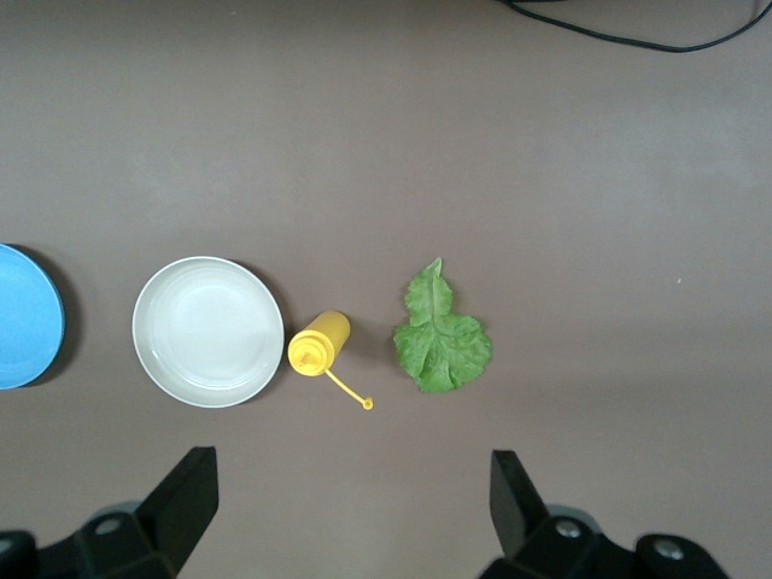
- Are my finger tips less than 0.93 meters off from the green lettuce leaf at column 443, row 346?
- Yes
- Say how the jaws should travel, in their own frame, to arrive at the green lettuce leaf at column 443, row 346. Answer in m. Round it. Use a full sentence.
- The gripper should go 0.08 meters to the right, 0.06 meters down and 0.42 meters forward.
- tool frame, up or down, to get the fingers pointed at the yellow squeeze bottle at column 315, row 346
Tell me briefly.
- It's down.
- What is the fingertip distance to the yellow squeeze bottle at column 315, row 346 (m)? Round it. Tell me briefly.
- Around 0.30 meters, I'd say.
